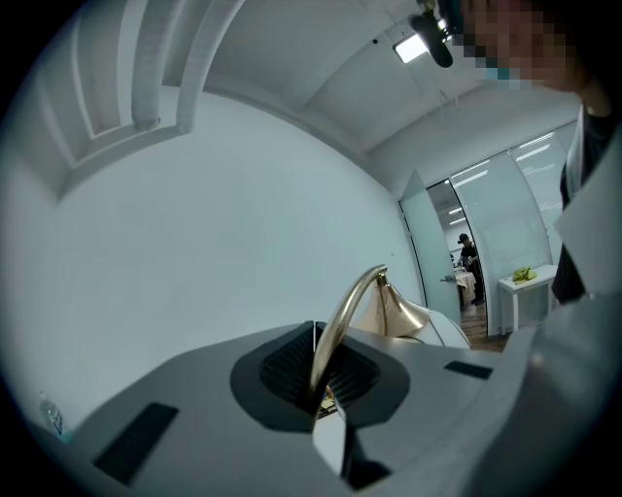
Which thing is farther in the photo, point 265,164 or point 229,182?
point 265,164

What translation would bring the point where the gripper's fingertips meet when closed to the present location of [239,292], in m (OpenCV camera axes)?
(-0.260, 0.102, 0.364)

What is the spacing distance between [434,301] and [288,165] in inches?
94.02

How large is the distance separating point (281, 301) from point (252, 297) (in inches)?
4.72

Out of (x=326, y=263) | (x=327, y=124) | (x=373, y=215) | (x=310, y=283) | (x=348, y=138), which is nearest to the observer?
(x=310, y=283)

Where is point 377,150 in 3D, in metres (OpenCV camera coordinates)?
(1.188, -1.757, 2.217)

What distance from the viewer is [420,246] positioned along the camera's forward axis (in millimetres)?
1908

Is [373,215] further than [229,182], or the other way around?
[373,215]

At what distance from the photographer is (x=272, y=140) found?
2.574 feet

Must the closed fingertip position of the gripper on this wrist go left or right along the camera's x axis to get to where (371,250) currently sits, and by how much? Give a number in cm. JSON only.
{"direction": "right", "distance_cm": 48.2}

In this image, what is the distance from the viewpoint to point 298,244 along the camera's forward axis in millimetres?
696

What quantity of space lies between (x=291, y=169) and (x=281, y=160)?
77 millimetres

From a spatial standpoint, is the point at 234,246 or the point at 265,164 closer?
the point at 234,246

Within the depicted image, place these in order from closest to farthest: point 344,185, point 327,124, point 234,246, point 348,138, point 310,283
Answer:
point 234,246 < point 310,283 < point 344,185 < point 327,124 < point 348,138

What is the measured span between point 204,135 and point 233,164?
233 mm

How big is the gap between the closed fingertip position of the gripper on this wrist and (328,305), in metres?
0.642

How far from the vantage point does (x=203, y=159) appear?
19.40 inches

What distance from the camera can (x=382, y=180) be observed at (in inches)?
88.68

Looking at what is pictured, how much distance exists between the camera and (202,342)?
13.81 inches

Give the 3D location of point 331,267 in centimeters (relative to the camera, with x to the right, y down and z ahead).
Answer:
(11.3, 10.4, 79.5)

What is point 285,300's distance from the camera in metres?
0.574

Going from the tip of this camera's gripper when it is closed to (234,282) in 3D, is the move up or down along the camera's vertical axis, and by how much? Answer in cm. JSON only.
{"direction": "down", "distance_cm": 6.8}

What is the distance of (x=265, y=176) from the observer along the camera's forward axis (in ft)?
2.231

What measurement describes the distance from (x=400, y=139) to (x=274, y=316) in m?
2.967

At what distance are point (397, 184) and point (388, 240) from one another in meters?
1.307

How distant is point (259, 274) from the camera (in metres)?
0.540

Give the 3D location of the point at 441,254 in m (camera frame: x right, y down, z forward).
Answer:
(1.650, 0.080, 1.498)
